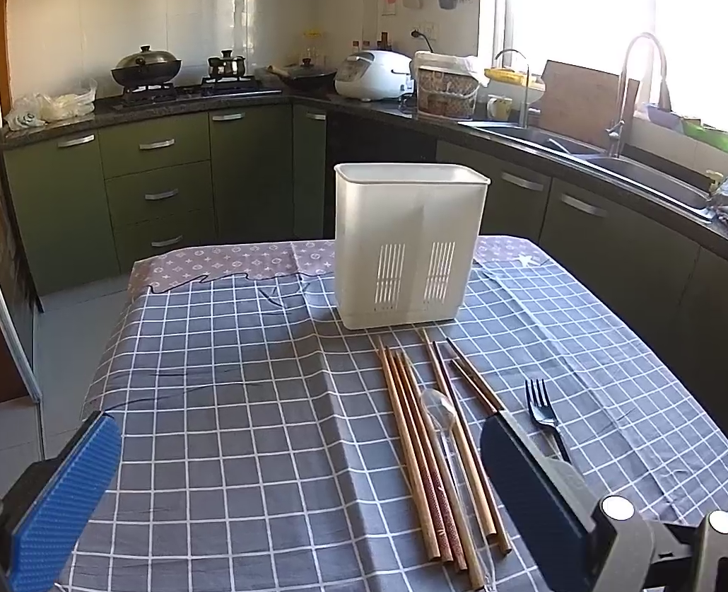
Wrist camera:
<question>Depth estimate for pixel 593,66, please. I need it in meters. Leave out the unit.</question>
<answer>1.33</answer>
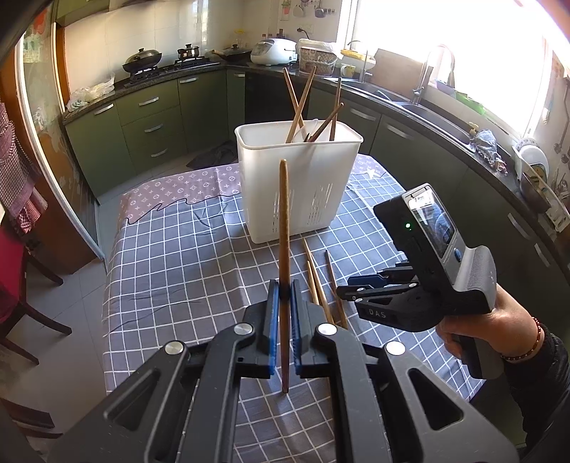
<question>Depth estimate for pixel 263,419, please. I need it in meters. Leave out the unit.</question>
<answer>0.17</answer>
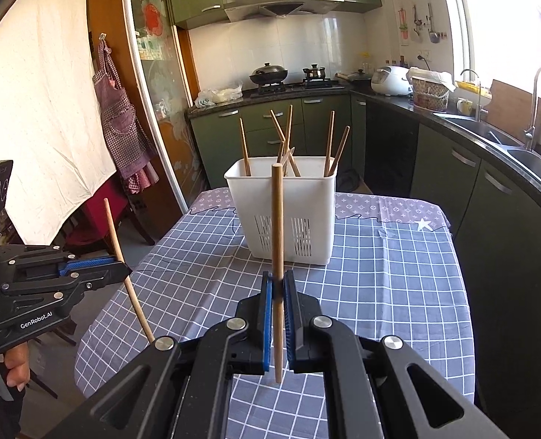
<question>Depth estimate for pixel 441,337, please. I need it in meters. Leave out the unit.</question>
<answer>0.21</answer>
